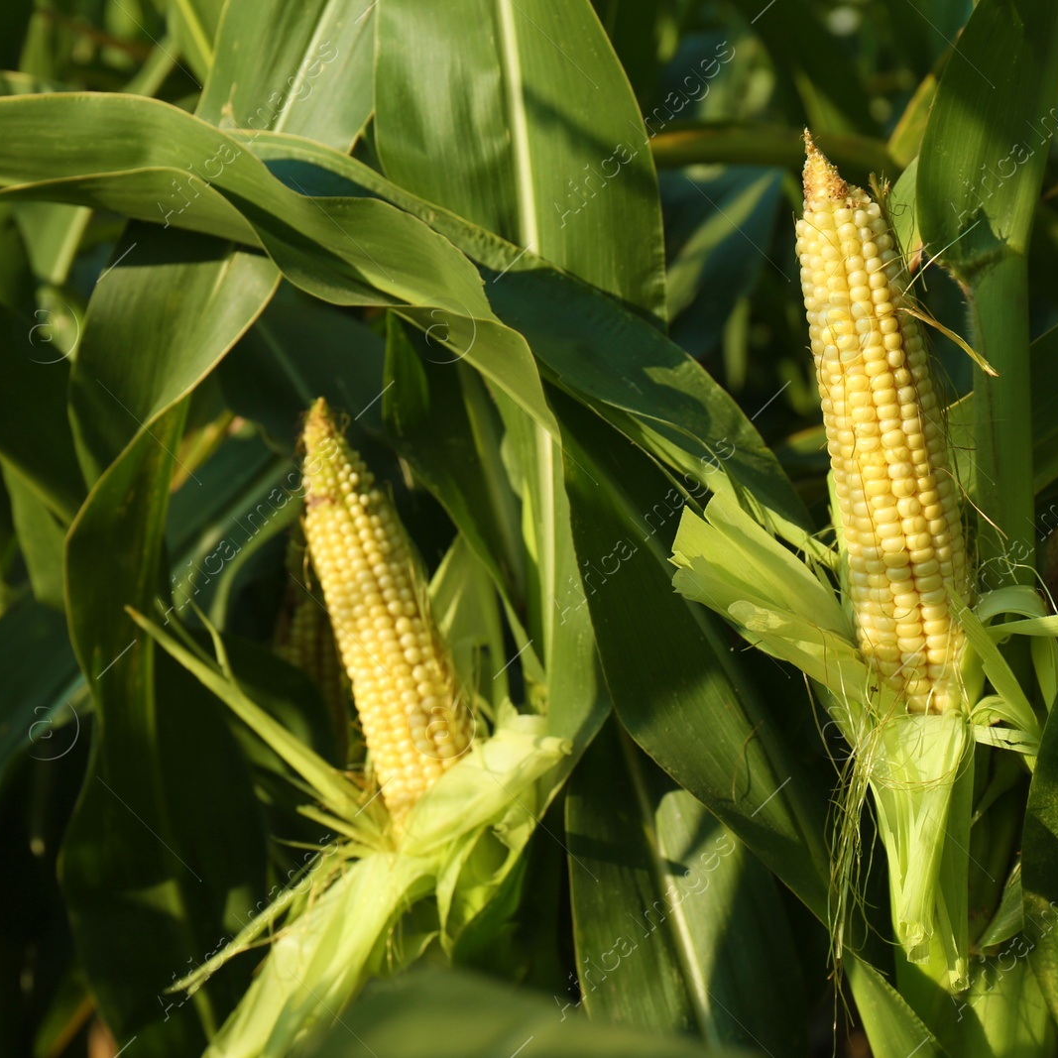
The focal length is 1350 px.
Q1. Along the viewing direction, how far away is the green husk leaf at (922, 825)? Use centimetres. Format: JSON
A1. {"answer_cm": 35.6}

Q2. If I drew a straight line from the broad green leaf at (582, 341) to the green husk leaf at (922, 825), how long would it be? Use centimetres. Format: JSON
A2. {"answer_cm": 18.0}

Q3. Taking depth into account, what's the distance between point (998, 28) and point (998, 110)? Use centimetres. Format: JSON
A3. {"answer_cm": 2.3}

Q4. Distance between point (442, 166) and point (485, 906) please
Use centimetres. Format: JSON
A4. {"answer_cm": 24.9}

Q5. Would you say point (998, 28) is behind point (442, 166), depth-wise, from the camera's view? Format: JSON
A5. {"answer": false}

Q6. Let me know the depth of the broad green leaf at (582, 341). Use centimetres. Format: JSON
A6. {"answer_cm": 42.6}

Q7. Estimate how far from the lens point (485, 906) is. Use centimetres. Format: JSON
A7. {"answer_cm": 43.1}

